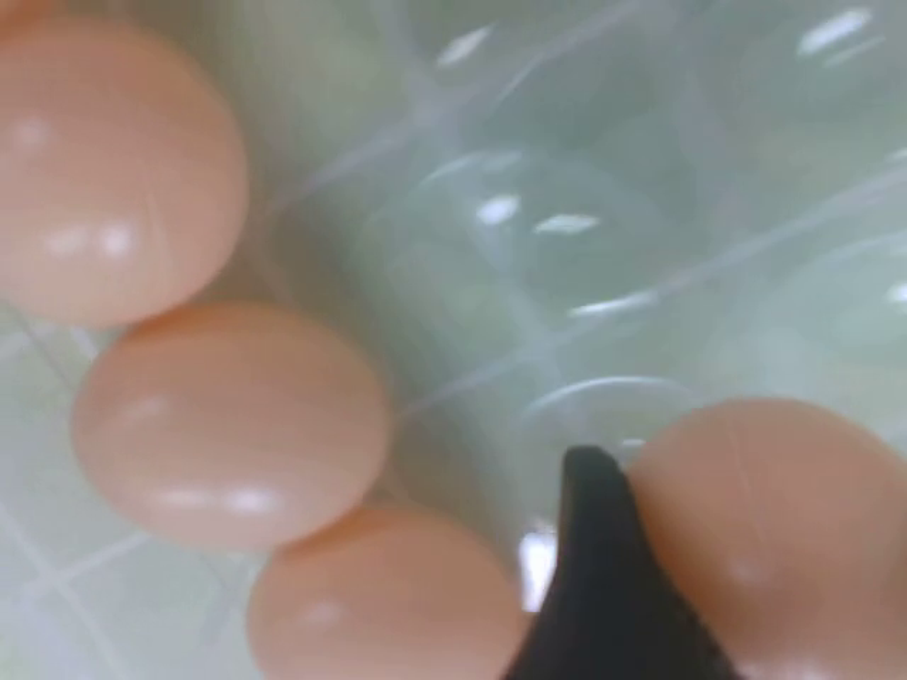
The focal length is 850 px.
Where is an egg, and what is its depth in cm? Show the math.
Location: (231, 424)
Edges: (72, 426), (390, 426)
Size in pixels = 390 - 72 = 318 px
True size ≈ 5.3 cm
Distance from the camera = focal length × true size / size in pixels = 850 × 5.3 / 318 = 14.2 cm
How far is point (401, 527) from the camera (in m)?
0.16
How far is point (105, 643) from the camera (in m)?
0.20
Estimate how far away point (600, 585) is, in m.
0.08
